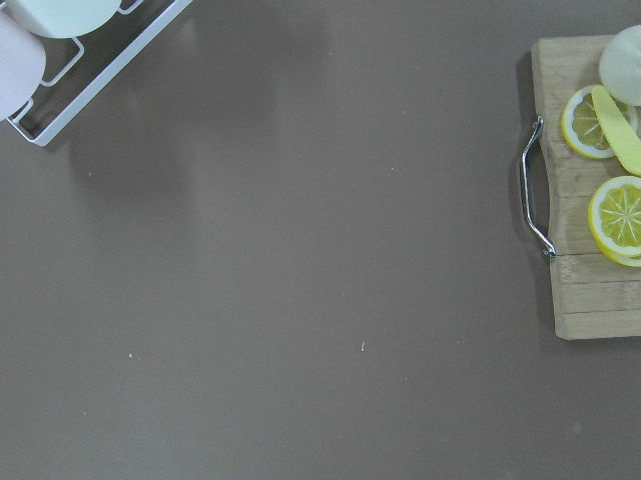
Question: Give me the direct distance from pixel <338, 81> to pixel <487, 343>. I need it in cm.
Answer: 26.8 cm

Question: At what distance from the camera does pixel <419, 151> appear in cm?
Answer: 41.8 cm

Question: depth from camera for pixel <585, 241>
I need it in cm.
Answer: 38.7 cm

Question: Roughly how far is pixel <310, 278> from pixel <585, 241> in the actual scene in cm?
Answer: 23.2 cm

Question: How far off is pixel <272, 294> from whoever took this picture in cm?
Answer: 40.3 cm

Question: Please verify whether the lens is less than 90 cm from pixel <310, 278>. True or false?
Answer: true

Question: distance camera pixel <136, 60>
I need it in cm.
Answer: 43.6 cm

